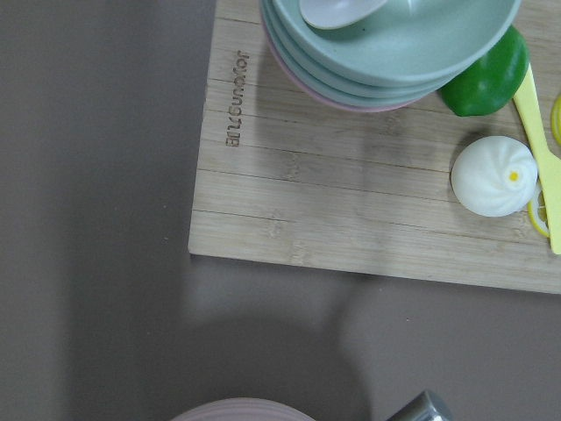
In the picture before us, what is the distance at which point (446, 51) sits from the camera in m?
0.221

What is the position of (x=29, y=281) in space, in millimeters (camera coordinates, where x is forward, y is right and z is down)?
(310, -194, 56)

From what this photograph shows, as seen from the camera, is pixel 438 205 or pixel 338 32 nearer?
pixel 338 32

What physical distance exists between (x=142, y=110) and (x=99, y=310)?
15.8 cm

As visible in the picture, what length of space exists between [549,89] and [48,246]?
0.407 m

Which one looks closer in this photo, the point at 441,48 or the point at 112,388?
the point at 441,48

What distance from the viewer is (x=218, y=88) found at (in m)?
0.298

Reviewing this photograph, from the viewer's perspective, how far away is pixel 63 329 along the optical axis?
0.314 m

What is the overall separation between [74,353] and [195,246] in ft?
0.425

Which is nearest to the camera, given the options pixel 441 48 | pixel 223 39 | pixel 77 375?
pixel 441 48

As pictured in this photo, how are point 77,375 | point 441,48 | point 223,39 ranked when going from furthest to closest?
point 77,375
point 223,39
point 441,48

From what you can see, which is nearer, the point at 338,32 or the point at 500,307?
the point at 338,32

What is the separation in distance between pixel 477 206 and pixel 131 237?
26.2cm

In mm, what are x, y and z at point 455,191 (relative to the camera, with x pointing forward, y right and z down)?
(307, 132, -13)

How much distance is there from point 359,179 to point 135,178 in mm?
172

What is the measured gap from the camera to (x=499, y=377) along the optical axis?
0.335 m

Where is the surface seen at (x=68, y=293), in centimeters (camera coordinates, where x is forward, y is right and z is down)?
(31.2, -16.4, 6.5)

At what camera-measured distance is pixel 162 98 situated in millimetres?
309

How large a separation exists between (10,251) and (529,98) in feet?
1.354

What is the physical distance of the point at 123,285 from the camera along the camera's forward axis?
0.314 meters

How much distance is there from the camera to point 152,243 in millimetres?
314

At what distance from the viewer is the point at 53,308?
0.312 m

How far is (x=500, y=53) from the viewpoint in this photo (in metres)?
0.265
